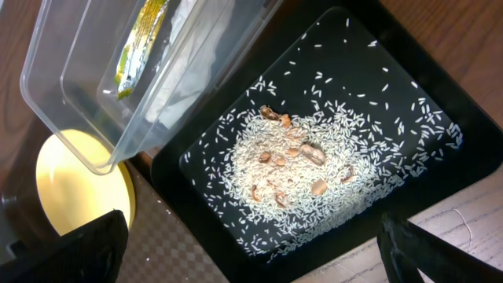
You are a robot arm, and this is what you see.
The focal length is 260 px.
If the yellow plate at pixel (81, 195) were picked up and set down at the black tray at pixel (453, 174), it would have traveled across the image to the right.
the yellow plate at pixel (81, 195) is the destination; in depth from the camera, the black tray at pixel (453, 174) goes farther
